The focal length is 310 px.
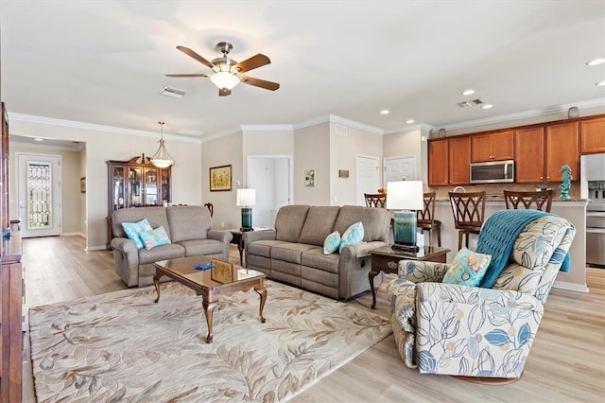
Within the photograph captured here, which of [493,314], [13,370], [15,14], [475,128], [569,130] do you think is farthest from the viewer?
[475,128]

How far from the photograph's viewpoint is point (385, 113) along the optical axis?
5.73 metres

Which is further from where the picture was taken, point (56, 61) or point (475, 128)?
point (475, 128)

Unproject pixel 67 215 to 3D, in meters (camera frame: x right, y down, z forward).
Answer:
(-6.91, 0.40, 9.19)

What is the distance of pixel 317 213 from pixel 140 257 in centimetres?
230

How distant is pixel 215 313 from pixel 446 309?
6.88ft

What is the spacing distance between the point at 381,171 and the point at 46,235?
9.43 meters

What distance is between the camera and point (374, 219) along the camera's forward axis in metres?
3.73

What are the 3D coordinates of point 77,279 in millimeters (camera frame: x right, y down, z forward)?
(-3087, 1068, 4273)

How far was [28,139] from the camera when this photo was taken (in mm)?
8062

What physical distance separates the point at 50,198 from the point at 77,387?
30.4ft

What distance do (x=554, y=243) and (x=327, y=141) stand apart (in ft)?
14.7

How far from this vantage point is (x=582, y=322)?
283 centimetres

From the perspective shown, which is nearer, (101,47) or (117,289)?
(101,47)

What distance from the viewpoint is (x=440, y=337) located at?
191cm

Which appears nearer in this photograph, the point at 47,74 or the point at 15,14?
the point at 15,14

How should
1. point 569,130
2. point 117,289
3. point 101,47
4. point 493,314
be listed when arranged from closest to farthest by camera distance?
point 493,314 → point 101,47 → point 117,289 → point 569,130

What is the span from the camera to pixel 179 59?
3477 millimetres

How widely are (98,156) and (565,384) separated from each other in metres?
7.91

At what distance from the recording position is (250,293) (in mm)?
3627

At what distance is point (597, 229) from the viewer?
16.0 feet

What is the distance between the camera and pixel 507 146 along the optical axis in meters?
5.86

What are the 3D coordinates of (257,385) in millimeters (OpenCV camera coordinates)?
(-274, 1123, 1906)
